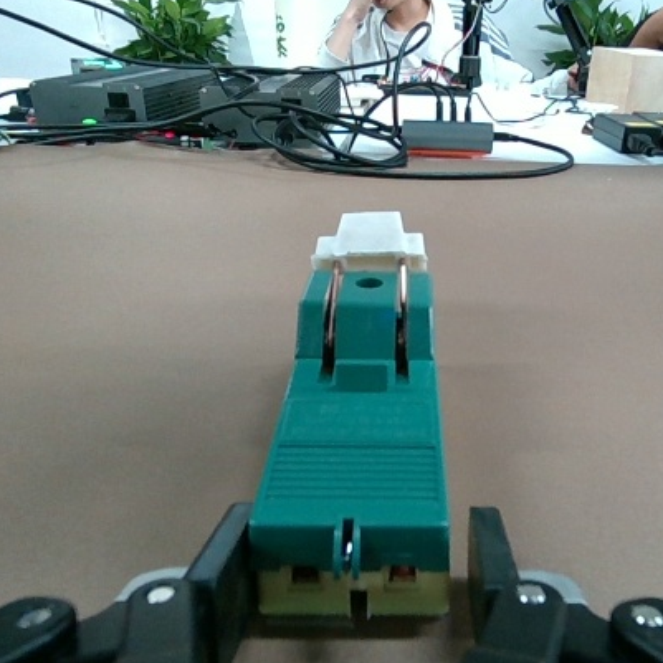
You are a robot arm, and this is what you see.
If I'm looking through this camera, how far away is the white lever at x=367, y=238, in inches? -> The depth is 9 inches.
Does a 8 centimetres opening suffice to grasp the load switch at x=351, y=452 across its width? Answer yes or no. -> yes
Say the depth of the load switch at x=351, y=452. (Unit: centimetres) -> Its depth is about 16 centimetres.
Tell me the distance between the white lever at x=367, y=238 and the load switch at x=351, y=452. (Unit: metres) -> Estimated: 0.09 metres.
